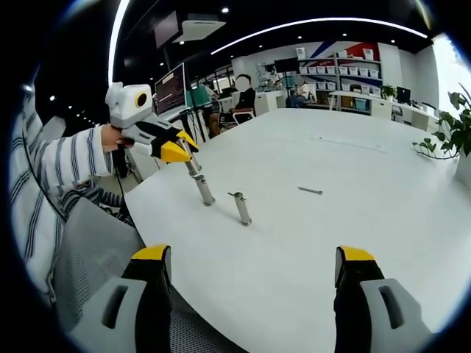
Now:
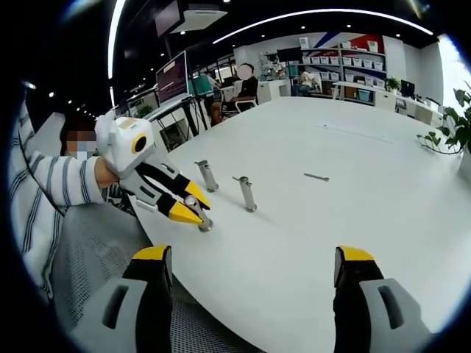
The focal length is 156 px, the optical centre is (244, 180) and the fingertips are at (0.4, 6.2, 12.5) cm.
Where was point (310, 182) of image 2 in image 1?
[305, 195]
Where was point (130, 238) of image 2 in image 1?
[129, 248]
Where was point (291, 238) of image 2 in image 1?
[286, 250]
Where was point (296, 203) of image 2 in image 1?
[290, 216]
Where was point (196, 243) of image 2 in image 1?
[192, 254]
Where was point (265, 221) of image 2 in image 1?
[260, 234]
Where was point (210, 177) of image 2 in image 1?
[207, 191]
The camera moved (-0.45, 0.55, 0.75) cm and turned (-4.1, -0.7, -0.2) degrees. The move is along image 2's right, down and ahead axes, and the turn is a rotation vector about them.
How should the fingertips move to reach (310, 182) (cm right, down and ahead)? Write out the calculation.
Match in image 1: (305, 195)
Lens distortion: small
With the camera's turn undone = (305, 195) rotated by (4.1, 0.7, 0.2) degrees = (307, 184)
Parallax in x = 307 - 310 = -3 px, too small to triangulate
Depth by eye ≈ 27.5 cm
Right of the camera ≈ 12.4 cm
Down from the camera ≈ 0.4 cm
Offset = (right, down, depth) - fingertips = (12.4, 0.4, 27.5) - (0.4, 6.2, 12.5) = (12.0, -5.8, 15.0) cm
Between the fingers? no
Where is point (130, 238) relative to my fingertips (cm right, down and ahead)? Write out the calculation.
Match in image 1: (129, 248)
Lens distortion: too large to triangulate
Depth by eye ≈ 22.7 cm
Right of the camera ≈ -22.3 cm
Down from the camera ≈ 11.4 cm
Offset = (right, down, depth) - fingertips = (-22.3, 11.4, 22.7) - (0.4, 6.2, 12.5) = (-22.7, 5.2, 10.2) cm
Between the fingers? no
